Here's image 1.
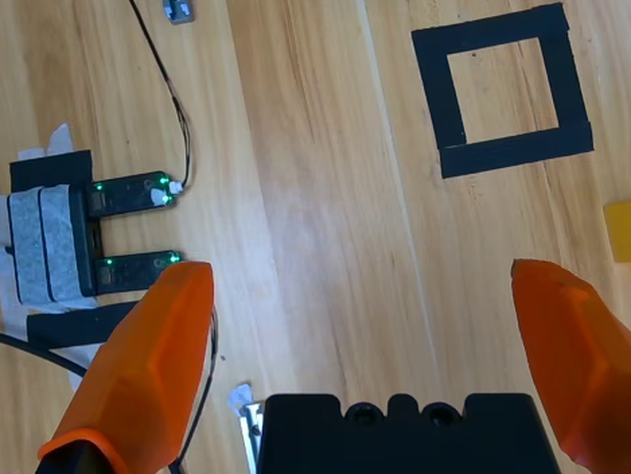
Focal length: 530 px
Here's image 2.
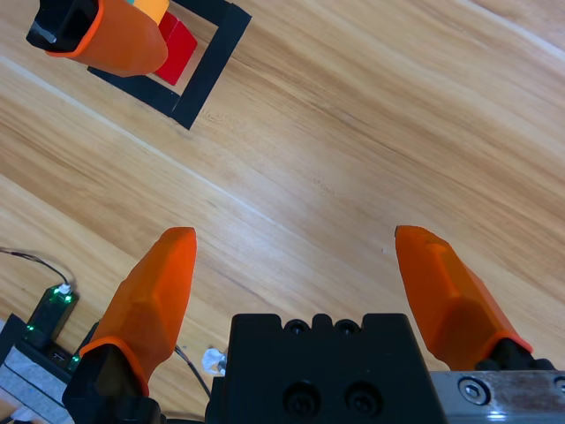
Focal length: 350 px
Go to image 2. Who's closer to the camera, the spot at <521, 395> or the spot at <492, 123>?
the spot at <521, 395>

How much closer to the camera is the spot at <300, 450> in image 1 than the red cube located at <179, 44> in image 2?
18.0 centimeters

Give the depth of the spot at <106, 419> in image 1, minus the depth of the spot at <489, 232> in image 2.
-17.8 centimeters

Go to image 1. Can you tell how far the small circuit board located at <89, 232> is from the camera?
34.9 centimeters

